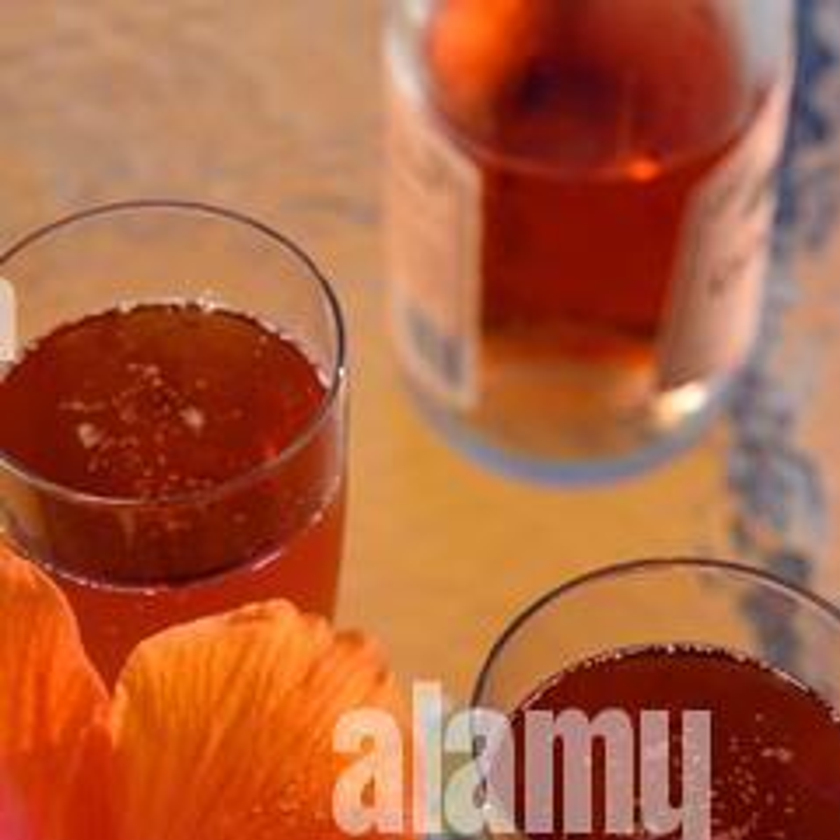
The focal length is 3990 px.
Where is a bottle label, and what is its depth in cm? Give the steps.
Location: (432, 250)
Edge pixels: (393, 68), (449, 404)
Apparent size = √((449 − 393)² + (404 − 68)²) = 341 px
Physical size ≈ 6.4 cm
Depth = focal length × physical size ÷ apparent size = 3990 × 6.4 ÷ 341 = 74.9 cm
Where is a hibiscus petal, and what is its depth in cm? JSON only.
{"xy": [246, 778], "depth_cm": 55.3}
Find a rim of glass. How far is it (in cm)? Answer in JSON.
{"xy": [764, 582], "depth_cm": 61.3}
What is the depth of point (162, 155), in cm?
82.7
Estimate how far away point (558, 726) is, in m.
0.609
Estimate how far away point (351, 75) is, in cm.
84.3
